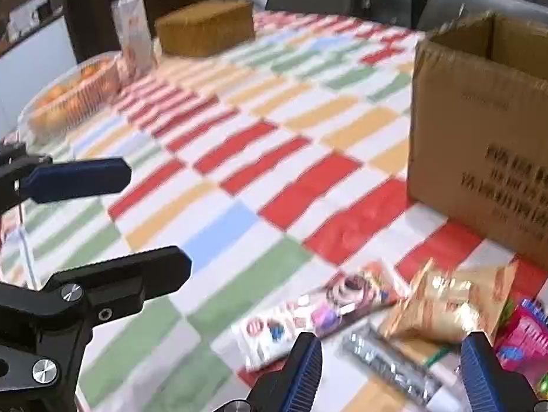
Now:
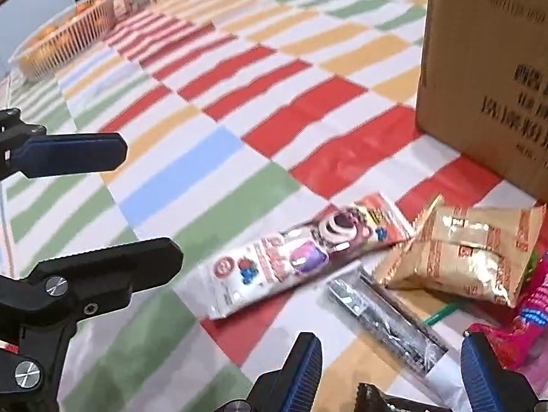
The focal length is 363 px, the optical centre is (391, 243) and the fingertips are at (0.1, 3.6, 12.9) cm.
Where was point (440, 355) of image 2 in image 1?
[436, 389]
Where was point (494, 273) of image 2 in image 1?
[476, 322]
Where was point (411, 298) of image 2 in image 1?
[411, 345]
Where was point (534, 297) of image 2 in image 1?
[510, 338]
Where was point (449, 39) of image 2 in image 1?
[431, 126]
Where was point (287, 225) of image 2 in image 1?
[304, 291]
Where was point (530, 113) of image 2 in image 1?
[501, 185]
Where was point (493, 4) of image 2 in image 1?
[464, 97]
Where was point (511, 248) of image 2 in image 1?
[488, 301]
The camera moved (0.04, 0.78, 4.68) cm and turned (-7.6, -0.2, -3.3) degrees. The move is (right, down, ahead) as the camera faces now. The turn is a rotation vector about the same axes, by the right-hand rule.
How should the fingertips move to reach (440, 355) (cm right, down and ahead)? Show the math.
Same point in image 1: (436, 389)
Lens distortion: too large to triangulate
Depth by eye ≈ 16.6 cm
Right of the camera ≈ 2.3 cm
Down from the camera ≈ 5.4 cm
Offset = (right, down, depth) − fingertips = (2.3, 5.4, 16.6) − (0.1, 3.6, 12.9) = (2.2, 1.8, 3.7) cm
Between the fingers? no
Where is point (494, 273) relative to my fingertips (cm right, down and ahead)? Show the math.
Same point in image 1: (476, 322)
Lens distortion: small
Corrected for the turn = (476, 322) rotated by (7.6, 0.2, 3.3) degrees = (472, 277)
Parallax in x = 472 − 494 = -22 px
Pixels from centre = 472 − 391 = 81 px
Depth = (focal length × move right − pixels from centre × move ahead) ÷ parallax = (363 × 0.04 − 81 × 4.68) ÷ (-22) = (14.52 − 379.08) ÷ (-22) = -364.56 ÷ (-22) = 16.6 cm
Right of the camera ≈ 4.9 cm
Down from the camera ≈ 1.4 cm
Offset = (right, down, depth) − fingertips = (4.9, 1.4, 16.6) − (0.1, 3.6, 12.9) = (4.8, -2.2, 3.7) cm
Between the fingers? no
